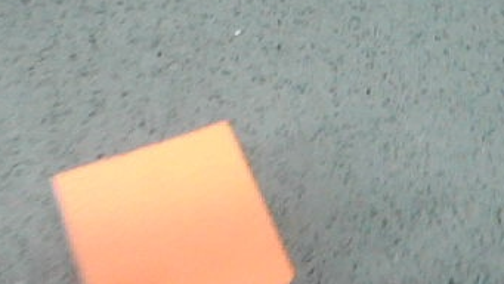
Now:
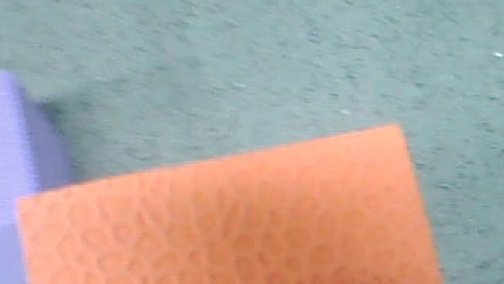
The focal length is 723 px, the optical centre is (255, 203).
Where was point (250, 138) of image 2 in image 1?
out of view
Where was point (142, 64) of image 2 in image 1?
out of view
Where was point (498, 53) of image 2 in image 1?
[236, 32]
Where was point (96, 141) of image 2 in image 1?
out of view
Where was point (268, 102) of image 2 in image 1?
[4, 57]
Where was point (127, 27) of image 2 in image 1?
out of view
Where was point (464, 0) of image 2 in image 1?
out of view
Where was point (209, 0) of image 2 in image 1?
out of view
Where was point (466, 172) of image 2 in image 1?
hidden
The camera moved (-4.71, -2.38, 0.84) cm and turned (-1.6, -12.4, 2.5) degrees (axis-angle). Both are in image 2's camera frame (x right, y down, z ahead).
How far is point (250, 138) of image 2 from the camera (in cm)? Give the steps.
In image 1: out of view, so can't triangulate
Depth by eye ≈ 31.4 cm
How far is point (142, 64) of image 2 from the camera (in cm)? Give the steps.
In image 1: out of view, so can't triangulate
Depth by eye ≈ 33.0 cm
